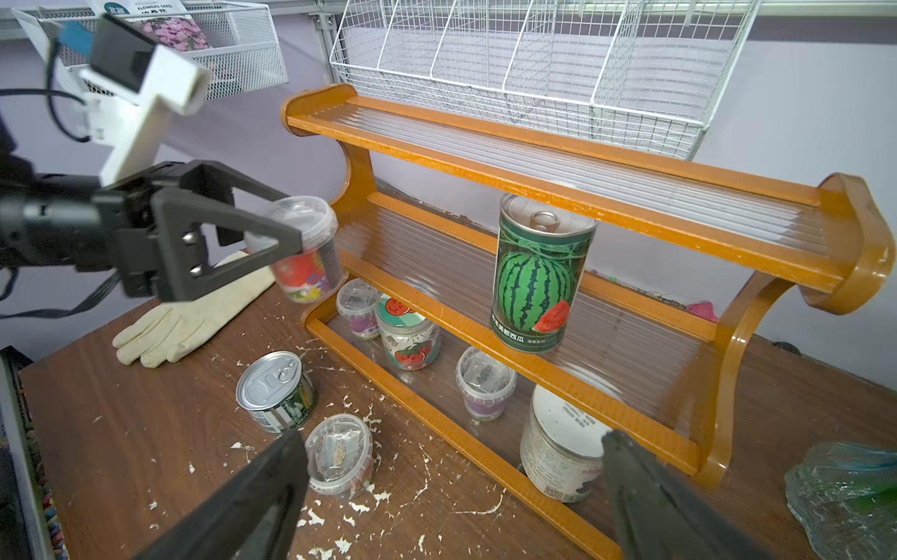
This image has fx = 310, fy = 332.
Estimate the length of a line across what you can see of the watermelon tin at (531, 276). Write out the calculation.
Actual span ≈ 6.5 cm
Edges: (496, 266), (576, 290)
Span in the image = √((576 - 496)² + (290 - 266)²) = 84 px
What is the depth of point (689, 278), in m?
0.503
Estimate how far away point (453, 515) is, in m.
0.333
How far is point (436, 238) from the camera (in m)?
0.428
